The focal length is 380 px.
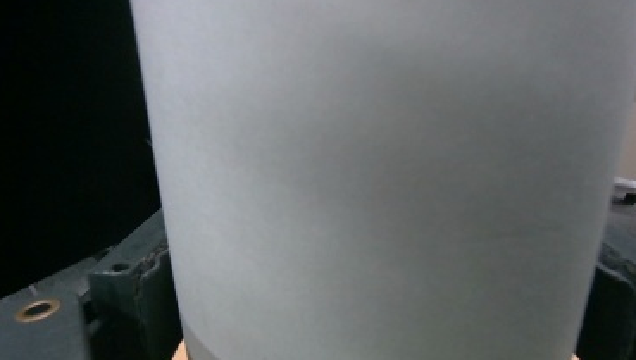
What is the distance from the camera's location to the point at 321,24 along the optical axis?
0.041m

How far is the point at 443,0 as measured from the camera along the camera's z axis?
38mm

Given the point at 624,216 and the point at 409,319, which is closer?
the point at 409,319

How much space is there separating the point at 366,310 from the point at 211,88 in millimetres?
35

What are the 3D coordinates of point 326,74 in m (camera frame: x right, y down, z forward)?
(0.001, -0.012, 0.042)

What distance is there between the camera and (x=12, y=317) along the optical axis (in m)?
0.062

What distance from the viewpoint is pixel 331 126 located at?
0.143 feet

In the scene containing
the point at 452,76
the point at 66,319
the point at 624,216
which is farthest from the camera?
the point at 624,216

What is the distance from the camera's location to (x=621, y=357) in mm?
65

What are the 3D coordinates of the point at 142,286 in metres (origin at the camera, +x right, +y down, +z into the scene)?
(-0.031, 0.019, 0.067)

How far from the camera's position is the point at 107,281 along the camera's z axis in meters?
0.066

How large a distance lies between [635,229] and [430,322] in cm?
191.9

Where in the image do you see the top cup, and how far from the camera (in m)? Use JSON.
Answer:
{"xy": [381, 154], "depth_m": 0.043}

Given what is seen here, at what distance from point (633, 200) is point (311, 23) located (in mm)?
2139

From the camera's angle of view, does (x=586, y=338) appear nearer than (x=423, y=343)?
No

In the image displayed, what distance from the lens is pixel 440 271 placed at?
4.8cm

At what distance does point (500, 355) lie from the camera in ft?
0.175

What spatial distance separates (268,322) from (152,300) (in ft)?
0.090
